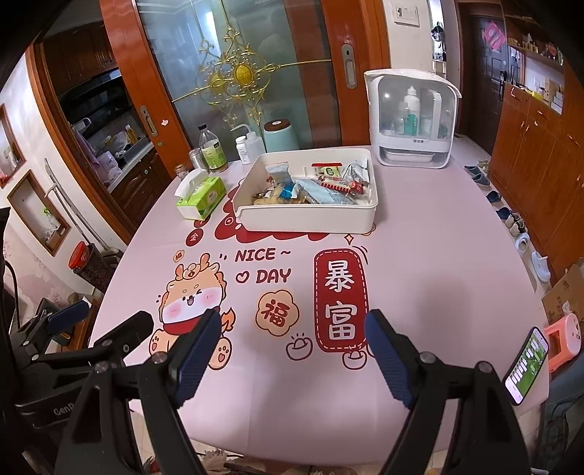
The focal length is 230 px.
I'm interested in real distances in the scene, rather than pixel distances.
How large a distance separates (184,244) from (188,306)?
0.648 feet

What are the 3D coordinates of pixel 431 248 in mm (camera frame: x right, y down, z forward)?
(296, -6, 410)

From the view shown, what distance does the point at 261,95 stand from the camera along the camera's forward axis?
633mm

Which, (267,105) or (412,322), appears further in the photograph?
(267,105)

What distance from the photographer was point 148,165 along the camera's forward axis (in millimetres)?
1458

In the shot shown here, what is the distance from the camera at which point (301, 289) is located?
41.5 centimetres

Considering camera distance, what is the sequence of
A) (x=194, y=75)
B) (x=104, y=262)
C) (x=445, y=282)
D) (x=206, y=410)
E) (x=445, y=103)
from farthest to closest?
(x=104, y=262), (x=194, y=75), (x=445, y=103), (x=445, y=282), (x=206, y=410)

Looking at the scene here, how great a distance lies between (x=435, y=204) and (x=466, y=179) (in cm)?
21.6

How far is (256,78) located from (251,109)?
0.12 m

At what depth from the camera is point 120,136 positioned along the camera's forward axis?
1223 millimetres

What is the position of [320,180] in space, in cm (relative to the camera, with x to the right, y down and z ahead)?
(6.5, -16.6, 50.1)

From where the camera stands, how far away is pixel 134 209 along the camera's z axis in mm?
1328

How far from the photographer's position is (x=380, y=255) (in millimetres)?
426

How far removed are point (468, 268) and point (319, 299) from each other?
0.32 meters

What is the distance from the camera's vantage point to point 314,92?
2.055 ft

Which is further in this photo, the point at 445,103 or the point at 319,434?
the point at 445,103

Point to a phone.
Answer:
(526,365)

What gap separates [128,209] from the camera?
1272mm
